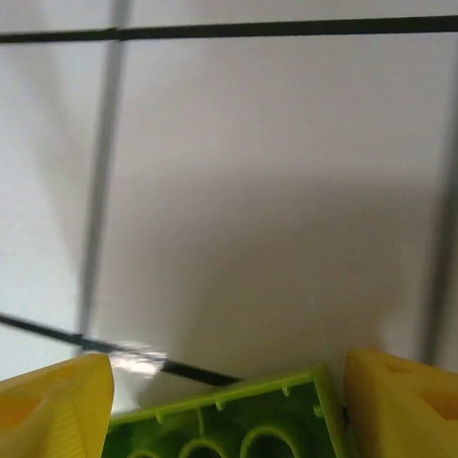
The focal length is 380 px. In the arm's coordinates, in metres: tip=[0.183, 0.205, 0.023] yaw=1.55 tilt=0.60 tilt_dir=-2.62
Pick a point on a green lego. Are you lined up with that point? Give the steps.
Green lego: at (218, 434)
Where the gripper would land if it went straight down: (242, 356)
Error right in the picture ≈ -0.006 m
Error up in the picture ≈ -0.020 m
Picture right, in the arm's axes = (cos(yaw), sin(yaw)) = (cos(1.55), sin(1.55)) = (0.021, 1.000)
Picture up, in the arm's axes = (-sin(yaw), cos(yaw)) = (-1.000, 0.021)
Move = error right × picture right + error up × picture up = -0.006 × (0.021, 1.000) + (-0.020) × (-1.000, 0.021) = (0.020, -0.006) m
Goal = tip + move = (0.183, 0.205) + (0.020, -0.006) = (0.203, 0.199) m
Distance to move = √(0.020² + (-0.006)²) = 0.021 m
Lined up (within 0.02 m)? 0.021 ≥ 0.02, so no
